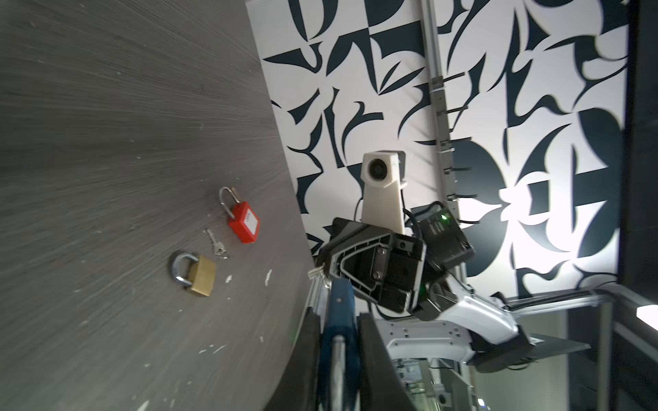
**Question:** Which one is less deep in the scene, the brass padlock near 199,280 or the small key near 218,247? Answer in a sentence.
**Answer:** Of the brass padlock near 199,280 and the small key near 218,247, the lower depth value goes to the brass padlock.

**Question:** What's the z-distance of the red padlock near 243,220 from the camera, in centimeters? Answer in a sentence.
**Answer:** Seen from the camera, the red padlock near 243,220 lies at a depth of 32.6 centimeters.

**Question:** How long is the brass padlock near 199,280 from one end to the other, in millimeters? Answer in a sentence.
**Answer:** Tip to tip, the brass padlock near 199,280 measures about 47 millimeters.

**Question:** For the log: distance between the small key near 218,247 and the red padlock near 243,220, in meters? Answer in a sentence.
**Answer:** The vector from the small key near 218,247 to the red padlock near 243,220 has a length of 0.049 meters.

